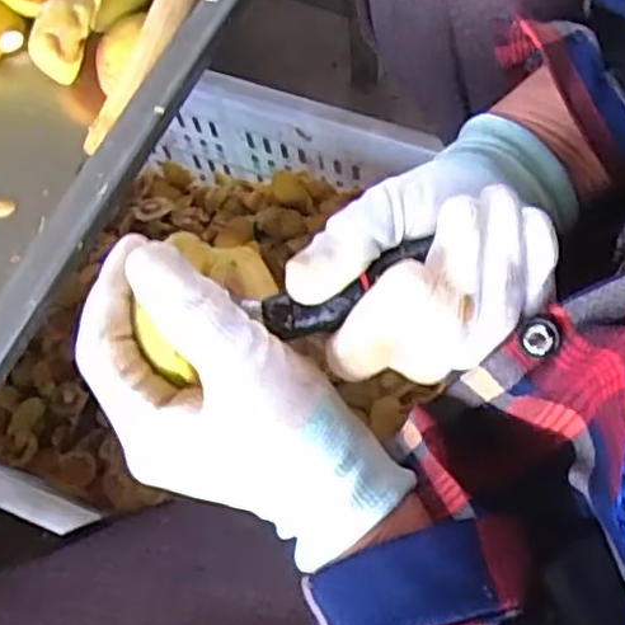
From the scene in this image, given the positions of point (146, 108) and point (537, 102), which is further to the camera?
point (146, 108)

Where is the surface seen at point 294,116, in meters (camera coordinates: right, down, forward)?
(-0.015, -0.157, 0.599)

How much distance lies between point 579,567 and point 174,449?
0.496 ft

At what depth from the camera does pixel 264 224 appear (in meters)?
0.629

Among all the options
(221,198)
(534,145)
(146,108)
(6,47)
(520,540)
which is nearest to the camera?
(520,540)

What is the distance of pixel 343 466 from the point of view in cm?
29.0

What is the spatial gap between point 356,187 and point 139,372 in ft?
1.378

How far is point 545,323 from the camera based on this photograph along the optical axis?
285 mm

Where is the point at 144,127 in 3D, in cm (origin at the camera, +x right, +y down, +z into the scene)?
(-9.1, -10.0, 40.6)

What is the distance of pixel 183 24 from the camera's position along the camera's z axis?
42.7cm

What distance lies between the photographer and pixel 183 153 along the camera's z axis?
2.394ft

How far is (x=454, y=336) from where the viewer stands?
11.27 inches

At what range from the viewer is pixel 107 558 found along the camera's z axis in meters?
0.392

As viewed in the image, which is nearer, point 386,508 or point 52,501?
point 386,508

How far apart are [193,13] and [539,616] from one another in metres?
0.349

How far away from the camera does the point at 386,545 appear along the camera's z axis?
278mm

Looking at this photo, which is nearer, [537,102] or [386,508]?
[386,508]

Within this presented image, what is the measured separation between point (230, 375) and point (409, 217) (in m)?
0.094

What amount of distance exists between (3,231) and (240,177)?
1.054 ft

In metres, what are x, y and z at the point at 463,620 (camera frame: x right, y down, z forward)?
(0.050, 0.101, 0.267)

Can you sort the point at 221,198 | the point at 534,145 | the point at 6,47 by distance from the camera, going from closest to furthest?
1. the point at 534,145
2. the point at 6,47
3. the point at 221,198

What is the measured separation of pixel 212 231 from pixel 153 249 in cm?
42.8

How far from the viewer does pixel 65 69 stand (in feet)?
1.471
